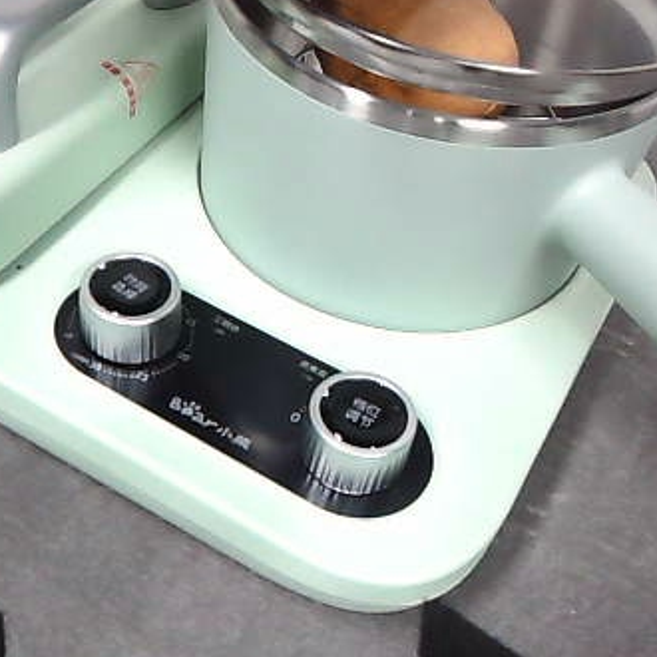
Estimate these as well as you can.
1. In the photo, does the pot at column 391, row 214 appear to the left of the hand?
no
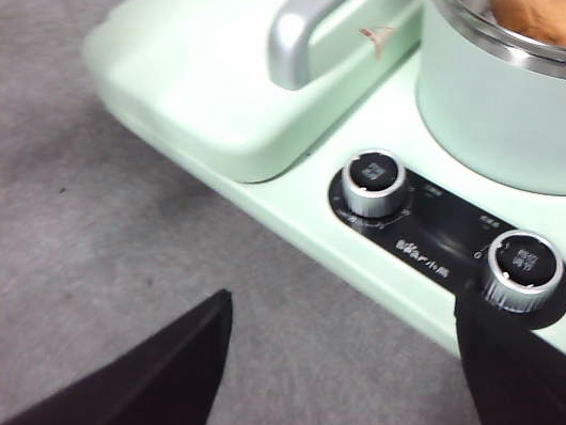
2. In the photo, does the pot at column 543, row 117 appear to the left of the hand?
no
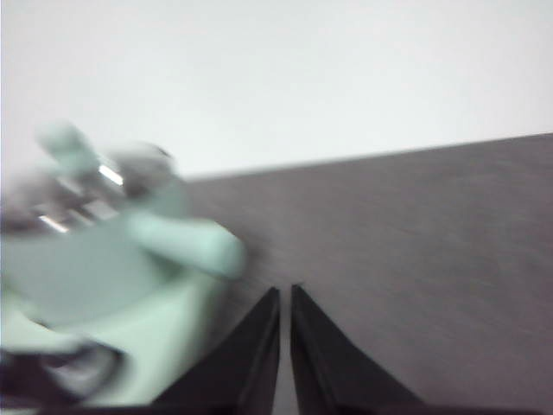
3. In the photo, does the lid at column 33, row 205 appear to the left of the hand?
yes
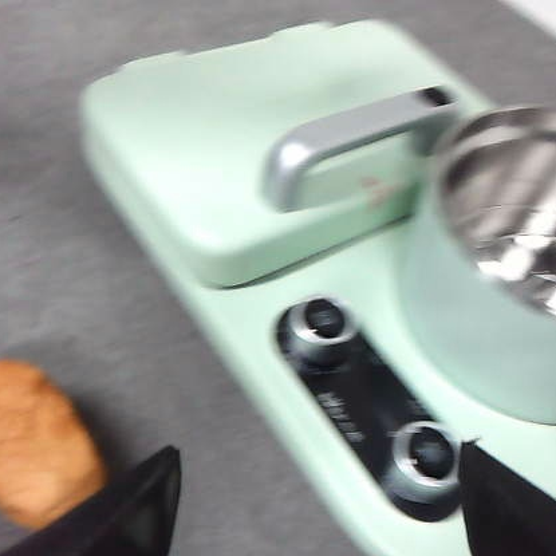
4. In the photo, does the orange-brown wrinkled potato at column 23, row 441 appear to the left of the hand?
yes
